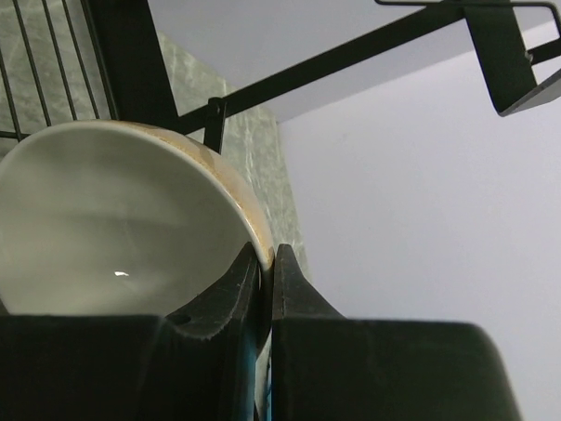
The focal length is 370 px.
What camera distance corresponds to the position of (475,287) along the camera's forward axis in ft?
1.712

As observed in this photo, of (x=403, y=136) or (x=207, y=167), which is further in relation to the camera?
(x=403, y=136)

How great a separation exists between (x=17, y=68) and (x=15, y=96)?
0.061 feet

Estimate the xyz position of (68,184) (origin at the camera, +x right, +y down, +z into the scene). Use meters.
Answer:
(-0.086, -0.010, 0.146)

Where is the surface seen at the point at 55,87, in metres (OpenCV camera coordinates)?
(-0.140, -0.076, 0.225)

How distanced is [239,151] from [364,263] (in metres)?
0.272

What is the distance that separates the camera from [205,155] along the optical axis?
0.132 metres

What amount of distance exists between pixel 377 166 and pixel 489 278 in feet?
0.750

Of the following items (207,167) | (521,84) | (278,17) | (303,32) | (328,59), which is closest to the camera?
(207,167)

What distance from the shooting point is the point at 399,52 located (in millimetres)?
499

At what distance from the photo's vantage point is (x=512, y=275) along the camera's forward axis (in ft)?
1.658

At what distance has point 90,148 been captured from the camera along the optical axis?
0.134 metres

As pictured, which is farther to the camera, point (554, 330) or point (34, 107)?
point (554, 330)

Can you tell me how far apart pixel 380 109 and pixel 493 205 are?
8.76 inches

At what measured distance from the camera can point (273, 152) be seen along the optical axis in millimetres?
569

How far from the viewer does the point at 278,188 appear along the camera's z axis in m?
0.548

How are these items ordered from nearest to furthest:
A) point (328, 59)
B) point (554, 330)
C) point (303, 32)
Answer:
point (328, 59), point (303, 32), point (554, 330)

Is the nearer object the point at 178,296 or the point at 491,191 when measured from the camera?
the point at 178,296

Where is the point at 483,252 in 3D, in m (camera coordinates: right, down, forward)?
(0.290, 0.060, 0.519)

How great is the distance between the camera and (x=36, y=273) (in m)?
0.151

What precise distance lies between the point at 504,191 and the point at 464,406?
0.572 m

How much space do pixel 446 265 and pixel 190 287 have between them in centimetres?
46.5

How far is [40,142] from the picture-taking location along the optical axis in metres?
0.122
